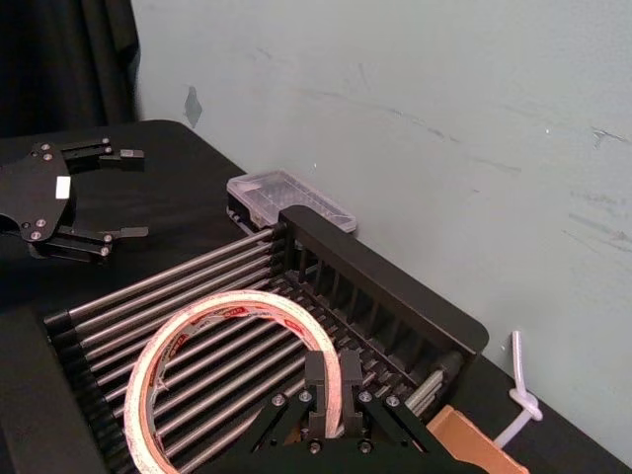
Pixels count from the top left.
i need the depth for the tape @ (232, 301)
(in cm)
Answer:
19.0 cm
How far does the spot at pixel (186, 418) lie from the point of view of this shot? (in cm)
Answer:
28.0 cm
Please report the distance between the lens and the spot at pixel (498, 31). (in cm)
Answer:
28.4 cm
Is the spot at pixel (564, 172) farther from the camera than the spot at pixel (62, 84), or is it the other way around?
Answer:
the spot at pixel (62, 84)
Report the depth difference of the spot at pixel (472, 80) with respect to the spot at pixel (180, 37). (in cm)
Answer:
-38.1 cm
